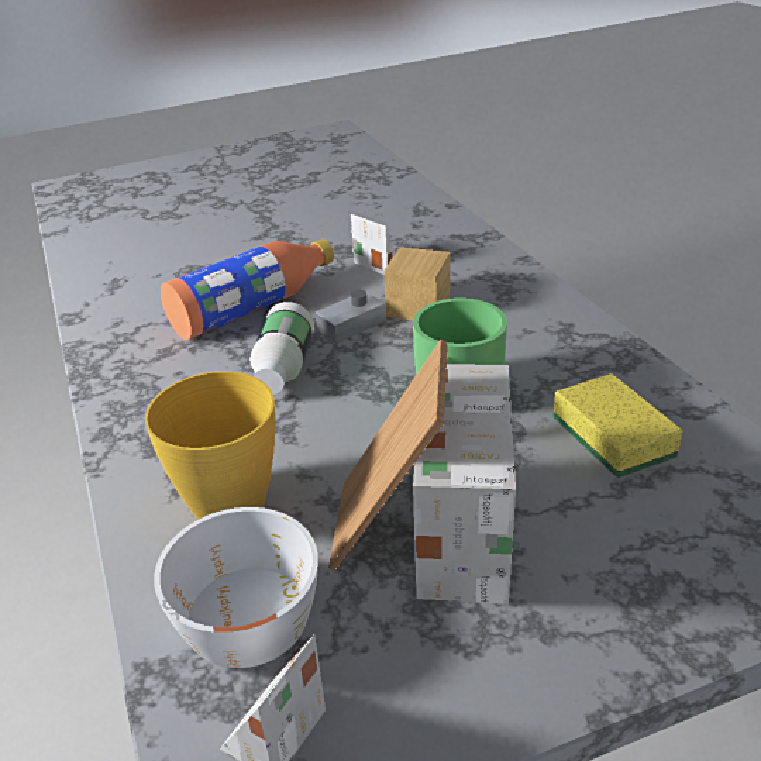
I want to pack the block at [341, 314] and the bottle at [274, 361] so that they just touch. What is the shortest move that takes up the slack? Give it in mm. Approx. 18 mm.
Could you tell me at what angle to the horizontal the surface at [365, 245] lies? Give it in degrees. Approx. 90°.
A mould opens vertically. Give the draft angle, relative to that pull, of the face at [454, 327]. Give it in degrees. Approx. 2°.
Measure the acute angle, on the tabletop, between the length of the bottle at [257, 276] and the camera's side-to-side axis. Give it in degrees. Approx. 39°.
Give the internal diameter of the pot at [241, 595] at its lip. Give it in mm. Approx. 104 mm.
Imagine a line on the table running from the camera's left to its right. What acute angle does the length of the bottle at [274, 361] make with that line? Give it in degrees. Approx. 83°.
